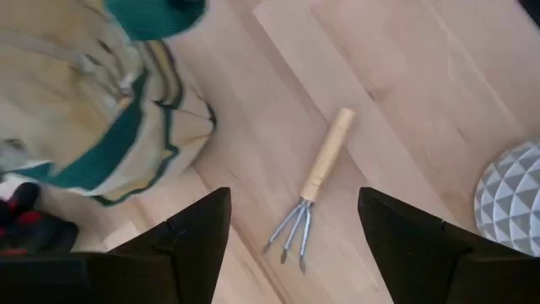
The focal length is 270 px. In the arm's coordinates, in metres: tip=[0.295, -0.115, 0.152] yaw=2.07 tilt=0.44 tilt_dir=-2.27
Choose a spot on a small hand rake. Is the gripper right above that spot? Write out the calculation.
Small hand rake: at (312, 188)
Spot straight below the gripper: (310, 183)
Offset right in the picture ~ 0.001 m
Offset up in the picture ~ -0.004 m
Picture right, in the arm's axes = (cos(yaw), sin(yaw)) = (cos(2.07), sin(2.07)) = (-0.479, 0.878)
Picture up, in the arm's axes = (-sin(yaw), cos(yaw)) = (-0.878, -0.479)
Move = offset right * picture right + offset up * picture up = 0.001 * (-0.479, 0.878) + (-0.004) * (-0.878, -0.479) = (0.003, 0.003) m
Target = tip + move = (0.295, -0.115) + (0.003, 0.003) = (0.298, -0.112) m
Length of the move = sqrt(0.003**2 + 0.003**2) = 0.004 m
Lined up (within 0.02 m)? 0.004 < 0.02, so yes
